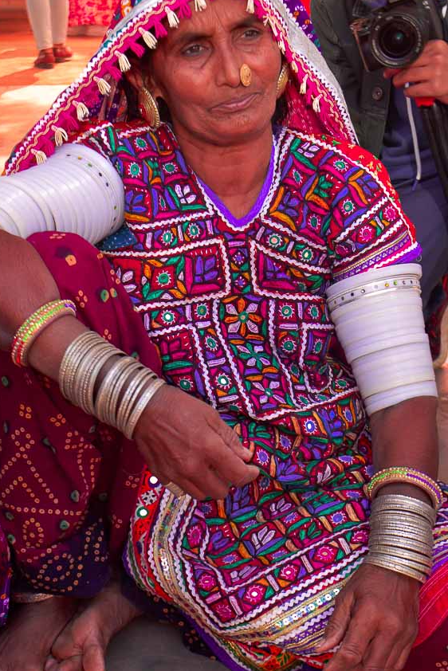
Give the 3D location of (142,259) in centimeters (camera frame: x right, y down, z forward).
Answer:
(-14, -13, 160)

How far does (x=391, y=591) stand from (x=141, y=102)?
0.93 meters

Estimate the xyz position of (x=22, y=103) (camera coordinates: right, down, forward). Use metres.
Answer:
(-1.21, -1.40, 5.63)

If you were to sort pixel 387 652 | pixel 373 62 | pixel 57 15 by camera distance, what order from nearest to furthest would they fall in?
pixel 387 652
pixel 373 62
pixel 57 15

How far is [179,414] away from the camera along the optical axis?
1306 mm

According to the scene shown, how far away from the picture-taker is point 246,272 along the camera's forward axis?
1.64 metres

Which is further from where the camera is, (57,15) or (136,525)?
(57,15)

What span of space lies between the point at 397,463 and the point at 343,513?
130 mm

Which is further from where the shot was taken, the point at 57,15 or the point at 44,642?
the point at 57,15

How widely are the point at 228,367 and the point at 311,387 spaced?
0.17 m

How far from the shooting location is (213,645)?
1.65 m

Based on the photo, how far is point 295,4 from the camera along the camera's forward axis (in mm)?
1706

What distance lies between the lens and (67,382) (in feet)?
4.34

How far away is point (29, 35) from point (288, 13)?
271 inches

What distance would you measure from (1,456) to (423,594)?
0.69 m

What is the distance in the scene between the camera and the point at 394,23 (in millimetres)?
1958

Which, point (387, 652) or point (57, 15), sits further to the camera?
point (57, 15)

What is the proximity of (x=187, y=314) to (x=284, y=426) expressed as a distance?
0.82 feet

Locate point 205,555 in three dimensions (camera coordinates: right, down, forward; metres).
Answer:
(-0.03, 0.36, 1.57)

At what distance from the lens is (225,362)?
1.60m

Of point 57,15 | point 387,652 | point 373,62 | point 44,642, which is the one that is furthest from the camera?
point 57,15

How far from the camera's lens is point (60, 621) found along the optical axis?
1684 millimetres

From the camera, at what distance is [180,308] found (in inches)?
63.1
